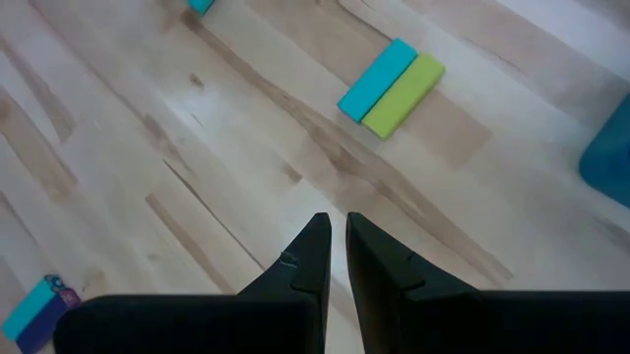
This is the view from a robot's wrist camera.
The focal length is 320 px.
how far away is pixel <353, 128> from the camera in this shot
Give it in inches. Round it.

About 11 inches

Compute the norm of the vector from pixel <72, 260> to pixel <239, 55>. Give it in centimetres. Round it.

About 29 centimetres

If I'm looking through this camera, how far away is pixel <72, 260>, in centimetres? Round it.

About 34 centimetres

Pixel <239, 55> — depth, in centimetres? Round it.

About 32 centimetres

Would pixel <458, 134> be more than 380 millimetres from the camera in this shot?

No

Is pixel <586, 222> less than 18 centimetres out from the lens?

No

